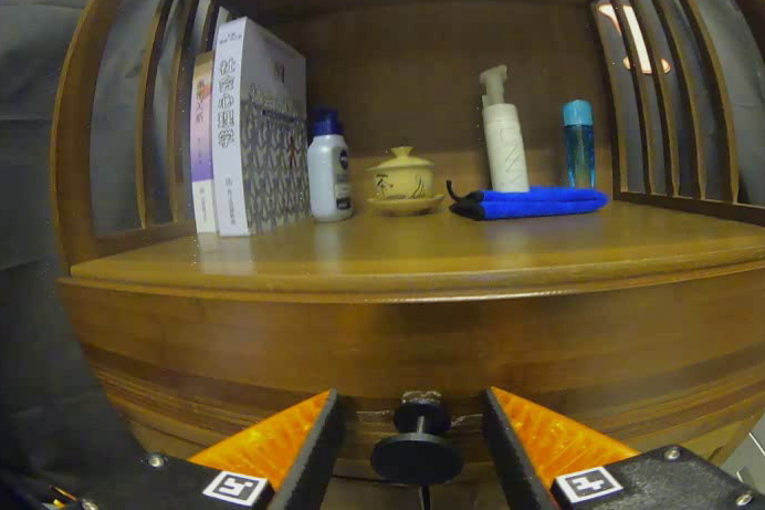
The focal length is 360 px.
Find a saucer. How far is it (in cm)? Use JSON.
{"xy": [407, 208], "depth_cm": 38.3}
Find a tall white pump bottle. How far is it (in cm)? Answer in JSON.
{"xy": [505, 138], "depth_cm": 38.9}
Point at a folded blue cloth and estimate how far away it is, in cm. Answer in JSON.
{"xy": [532, 203], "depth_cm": 31.7}
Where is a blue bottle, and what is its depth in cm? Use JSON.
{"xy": [578, 144], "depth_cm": 37.4}
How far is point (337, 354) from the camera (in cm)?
15.1
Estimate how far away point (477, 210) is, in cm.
31.9
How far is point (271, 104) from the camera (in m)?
0.343
